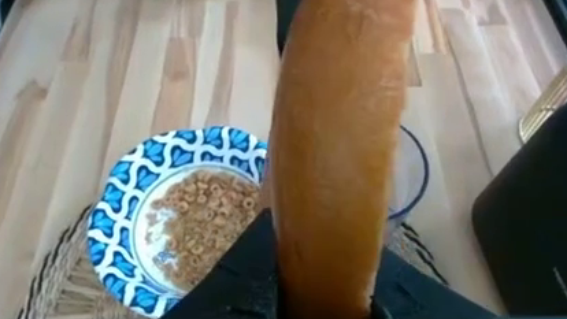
How far are the surface at (97, 182) and the surface at (59, 123) from each other?
A: 0.142 m
B: 0.099 m
Answer: B
Answer this for the image: the surface at (97, 182) closer to the camera than the surface at (315, 208)?
A: Yes
B: No
Answer: B
Which has the larger depth value, the surface at (564, 108) or the surface at (417, 41)?
A: the surface at (564, 108)
B: the surface at (417, 41)
Answer: B
The surface at (452, 314) is how far from the camera?
A: 0.060 m
B: 0.037 m
Answer: A
What depth would a depth sensor at the camera report for the surface at (59, 123)?
A: 1.052 m
B: 0.498 m
Answer: B
Tell me if the surface at (532, 173) is beyond 0.14 m from the camera.
A: No
B: Yes
Answer: B
